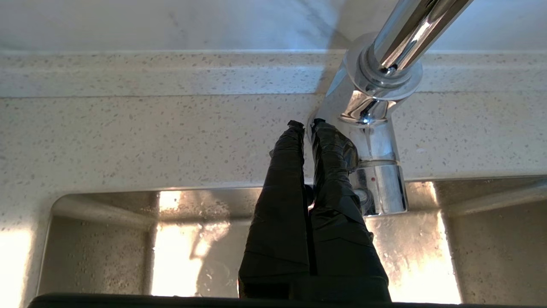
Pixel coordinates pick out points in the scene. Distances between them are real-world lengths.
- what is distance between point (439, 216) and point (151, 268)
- about 444 mm
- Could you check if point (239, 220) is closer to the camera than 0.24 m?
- nope
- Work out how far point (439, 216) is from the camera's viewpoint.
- about 446 mm
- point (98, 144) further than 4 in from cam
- yep
